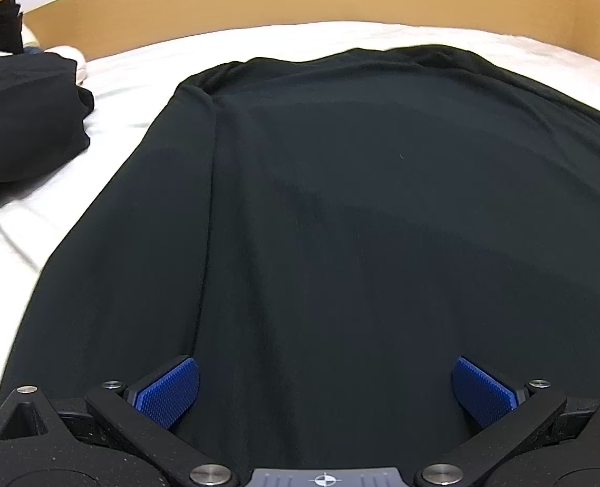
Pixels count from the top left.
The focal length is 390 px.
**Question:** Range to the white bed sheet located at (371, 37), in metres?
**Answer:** 0.733

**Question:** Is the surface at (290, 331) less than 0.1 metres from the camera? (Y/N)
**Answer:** N

